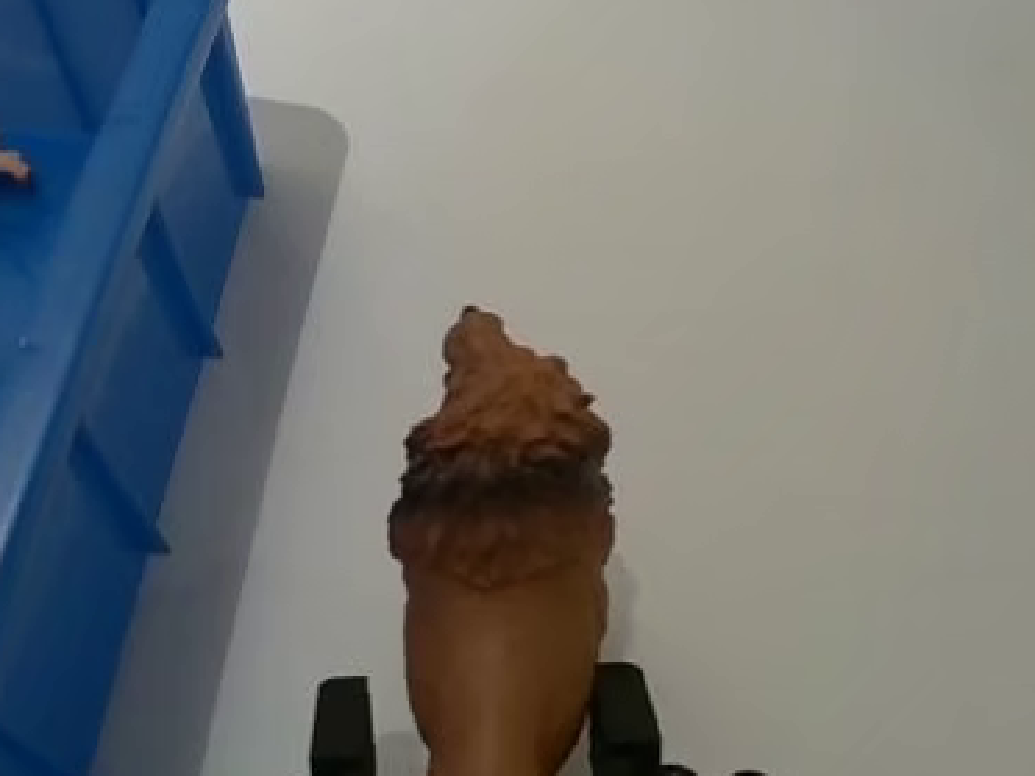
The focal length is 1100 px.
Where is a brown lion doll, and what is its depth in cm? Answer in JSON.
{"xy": [502, 604], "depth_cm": 15.5}
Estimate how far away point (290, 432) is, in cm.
22.9
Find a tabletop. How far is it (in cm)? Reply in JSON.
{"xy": [900, 184], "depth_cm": 26.2}
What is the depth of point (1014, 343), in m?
0.238
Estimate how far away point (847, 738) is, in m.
0.196
